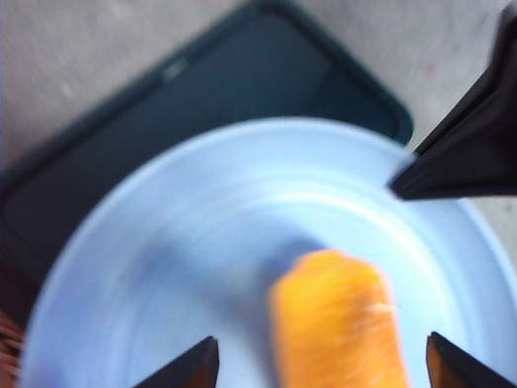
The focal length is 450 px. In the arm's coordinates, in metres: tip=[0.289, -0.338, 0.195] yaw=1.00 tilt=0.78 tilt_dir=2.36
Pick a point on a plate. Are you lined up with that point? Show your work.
Plate: pixel (172, 263)
Going straight down, the gripper lands at: (290, 377)
Error right in the image ≈ -0.057 m
Error up in the image ≈ 0.053 m
Image right, in the arm's axes = (cos(yaw), sin(yaw)) = (cos(1.00), sin(1.00)) = (0.540, 0.841)
Image up, in the arm's axes = (-sin(yaw), cos(yaw)) = (-0.841, 0.540)
Move = error right × image right + error up × image up = -0.057 × (0.540, 0.841) + 0.053 × (-0.841, 0.540) = (-0.075, -0.019) m
Goal = tip + move = (0.289, -0.338) + (-0.075, -0.019) = (0.214, -0.357) m
Length of the move = √((-0.075)² + (-0.019)²) = 0.077 m
Lined up (within 0.02 m)? 0.077 ≥ 0.02, so no
